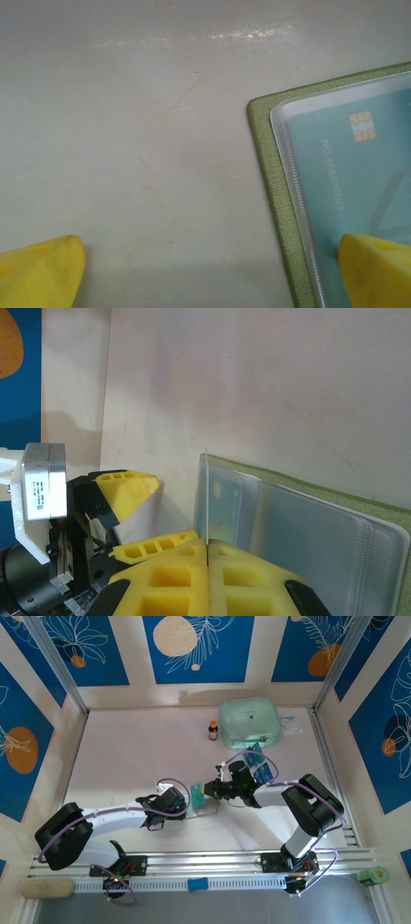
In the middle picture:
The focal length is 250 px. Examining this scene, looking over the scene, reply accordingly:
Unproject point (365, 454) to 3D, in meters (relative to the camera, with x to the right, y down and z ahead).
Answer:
(0.066, -0.003, 0.102)

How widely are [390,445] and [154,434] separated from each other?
251 mm

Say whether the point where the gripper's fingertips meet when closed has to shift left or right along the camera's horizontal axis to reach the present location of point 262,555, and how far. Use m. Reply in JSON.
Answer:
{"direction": "right", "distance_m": 0.032}

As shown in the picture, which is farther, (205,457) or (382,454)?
(205,457)

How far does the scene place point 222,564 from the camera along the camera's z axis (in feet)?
0.237

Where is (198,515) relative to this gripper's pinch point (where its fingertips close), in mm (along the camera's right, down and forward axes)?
(-7, 11, 118)

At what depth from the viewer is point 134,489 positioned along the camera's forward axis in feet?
0.868

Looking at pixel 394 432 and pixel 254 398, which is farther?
pixel 254 398

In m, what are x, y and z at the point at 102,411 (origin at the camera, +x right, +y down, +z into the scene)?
(-0.255, -0.127, 0.631)

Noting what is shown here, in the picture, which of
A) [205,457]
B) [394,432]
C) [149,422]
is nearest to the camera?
[394,432]

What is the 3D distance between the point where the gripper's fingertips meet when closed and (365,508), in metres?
0.066

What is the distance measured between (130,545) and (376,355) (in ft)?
0.554

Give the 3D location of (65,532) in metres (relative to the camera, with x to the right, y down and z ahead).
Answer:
(-0.107, 0.054, 0.193)

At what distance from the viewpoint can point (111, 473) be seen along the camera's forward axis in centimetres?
26.5

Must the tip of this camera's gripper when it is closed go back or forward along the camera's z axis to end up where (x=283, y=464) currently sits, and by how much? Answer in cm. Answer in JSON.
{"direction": "forward", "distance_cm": 4.5}

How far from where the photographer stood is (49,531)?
0.609 ft

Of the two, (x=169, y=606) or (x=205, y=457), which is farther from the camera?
(x=205, y=457)

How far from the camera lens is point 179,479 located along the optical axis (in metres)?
0.248

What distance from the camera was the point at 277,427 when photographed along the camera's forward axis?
0.469 feet

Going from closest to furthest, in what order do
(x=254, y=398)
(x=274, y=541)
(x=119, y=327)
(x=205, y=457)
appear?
1. (x=274, y=541)
2. (x=254, y=398)
3. (x=205, y=457)
4. (x=119, y=327)

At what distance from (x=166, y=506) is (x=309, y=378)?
0.644ft

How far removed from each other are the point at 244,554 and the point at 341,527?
5.4cm

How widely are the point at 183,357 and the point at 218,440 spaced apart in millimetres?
104

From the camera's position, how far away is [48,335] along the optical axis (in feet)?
1.736

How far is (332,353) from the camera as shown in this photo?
115 millimetres

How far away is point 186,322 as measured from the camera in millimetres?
239
